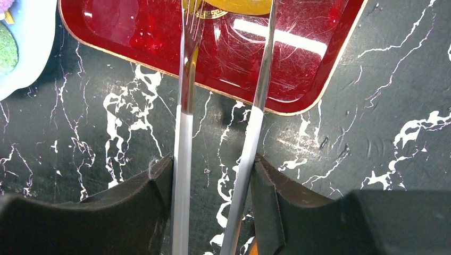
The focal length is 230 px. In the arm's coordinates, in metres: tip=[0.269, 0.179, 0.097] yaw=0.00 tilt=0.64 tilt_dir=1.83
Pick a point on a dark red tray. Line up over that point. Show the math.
Dark red tray: at (130, 28)
Spot straight below the gripper: (232, 125)
Error right in the image: about -0.095 m
Error up in the image: about 0.091 m
Image right, in the arm's axes = (cos(yaw), sin(yaw)) = (cos(0.00), sin(0.00)) = (1.000, 0.000)
Image up, in the arm's axes = (-sin(yaw), cos(yaw)) = (0.000, 1.000)
Move = error right * image right + error up * image up = -0.095 * (1.000, 0.000) + 0.091 * (0.000, 1.000) = (-0.095, 0.091) m
Target = tip + move = (0.269, 0.179) + (-0.095, 0.091) = (0.174, 0.270) m
Distance to move = sqrt((-0.095)^2 + 0.091^2) = 0.132 m
Lined up before the move (within 0.02 m)? 0.132 >= 0.02, so no
